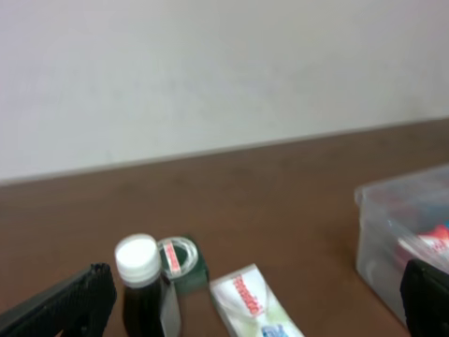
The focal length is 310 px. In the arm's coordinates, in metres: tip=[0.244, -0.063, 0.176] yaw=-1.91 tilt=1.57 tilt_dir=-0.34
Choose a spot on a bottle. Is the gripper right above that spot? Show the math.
Bottle: at (151, 308)
Going straight down, the gripper lands: below the picture
Offset right in the picture ≈ -0.072 m
Offset up in the picture ≈ 0.081 m
Picture right, in the arm's axes = (cos(yaw), sin(yaw)) = (cos(-1.91), sin(-1.91)) = (-0.333, -0.943)
Picture up, in the arm's axes = (-sin(yaw), cos(yaw)) = (0.943, -0.333)
Move = offset right × picture right + offset up × picture up = -0.072 × (-0.333, -0.943) + 0.081 × (0.943, -0.333) = (0.100, 0.041) m
Target = tip + move = (0.244, -0.063) + (0.100, 0.041) = (0.344, -0.022) m
Distance to move = √(0.100² + 0.041²) = 0.108 m
Lined up (within 0.02 m)? 0.108 ≥ 0.02, so no
